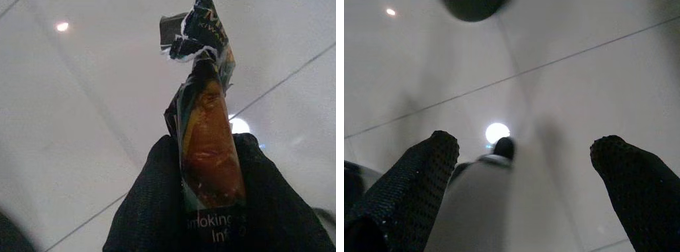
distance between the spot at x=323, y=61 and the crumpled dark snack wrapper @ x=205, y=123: 0.56 meters
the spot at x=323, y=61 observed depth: 0.53 meters
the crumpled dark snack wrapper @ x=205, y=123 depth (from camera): 0.07 meters
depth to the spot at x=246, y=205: 0.06 meters
